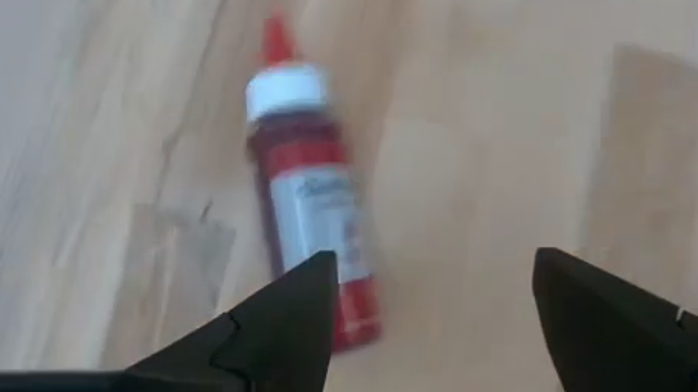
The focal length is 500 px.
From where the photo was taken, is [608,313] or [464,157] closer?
[608,313]

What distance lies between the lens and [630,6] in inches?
8.12

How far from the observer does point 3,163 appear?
0.198 metres

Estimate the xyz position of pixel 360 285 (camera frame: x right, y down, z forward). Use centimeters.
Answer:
(0.4, 2.9, 16.0)

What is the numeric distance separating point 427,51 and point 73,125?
14.3 cm

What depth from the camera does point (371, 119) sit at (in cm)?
19.9

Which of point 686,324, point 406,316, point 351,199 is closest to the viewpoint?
point 686,324

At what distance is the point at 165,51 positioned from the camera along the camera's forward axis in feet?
0.670

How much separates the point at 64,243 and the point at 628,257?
0.717ft

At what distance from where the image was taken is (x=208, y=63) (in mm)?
203

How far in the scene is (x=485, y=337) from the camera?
0.612ft

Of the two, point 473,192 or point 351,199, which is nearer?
point 351,199

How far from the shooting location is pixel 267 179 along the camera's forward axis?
0.165 m

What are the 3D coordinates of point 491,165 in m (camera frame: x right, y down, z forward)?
(0.058, -0.012, 0.196)

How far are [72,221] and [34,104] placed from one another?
0.049 meters

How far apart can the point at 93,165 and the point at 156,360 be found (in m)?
0.156

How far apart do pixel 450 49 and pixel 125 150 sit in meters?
0.136

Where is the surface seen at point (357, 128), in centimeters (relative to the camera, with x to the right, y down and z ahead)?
(0.4, -2.7, 19.9)

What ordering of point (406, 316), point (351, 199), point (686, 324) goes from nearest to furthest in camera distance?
point (686, 324) < point (351, 199) < point (406, 316)

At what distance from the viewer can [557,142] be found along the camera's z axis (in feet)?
0.648

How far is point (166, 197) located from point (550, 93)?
16.1 centimetres

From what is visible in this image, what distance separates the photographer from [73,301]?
0.190 metres
